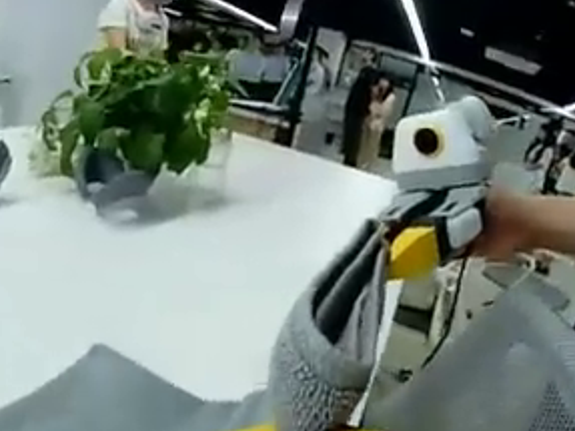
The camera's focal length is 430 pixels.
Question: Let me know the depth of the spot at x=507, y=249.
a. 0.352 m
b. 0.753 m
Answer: a.

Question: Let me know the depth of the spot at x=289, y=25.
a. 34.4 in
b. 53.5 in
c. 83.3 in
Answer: c.

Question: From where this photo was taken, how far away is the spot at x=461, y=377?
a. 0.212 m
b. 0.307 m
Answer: b.

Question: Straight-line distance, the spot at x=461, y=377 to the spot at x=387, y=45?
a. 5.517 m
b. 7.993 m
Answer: a.

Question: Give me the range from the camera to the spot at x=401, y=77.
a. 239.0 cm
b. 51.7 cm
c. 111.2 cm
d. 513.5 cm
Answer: d.

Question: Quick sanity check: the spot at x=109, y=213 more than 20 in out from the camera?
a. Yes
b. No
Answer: a.

